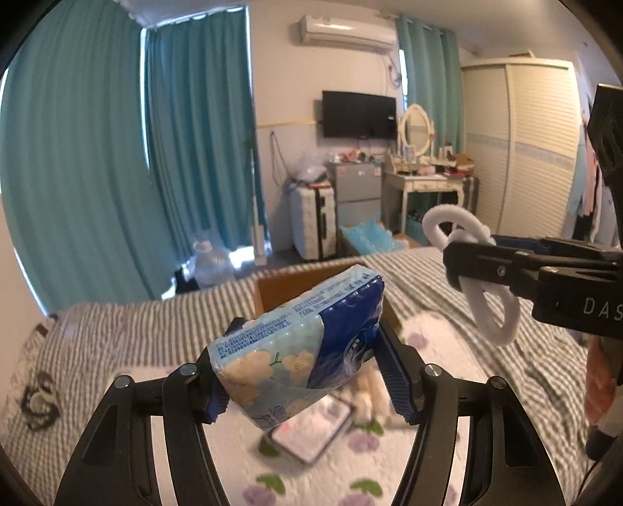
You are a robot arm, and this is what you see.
the tissue pack at pixel x=300, y=343 camera range ... 72mm
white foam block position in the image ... not in the image
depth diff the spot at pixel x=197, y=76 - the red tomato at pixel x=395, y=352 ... can't see any red tomato
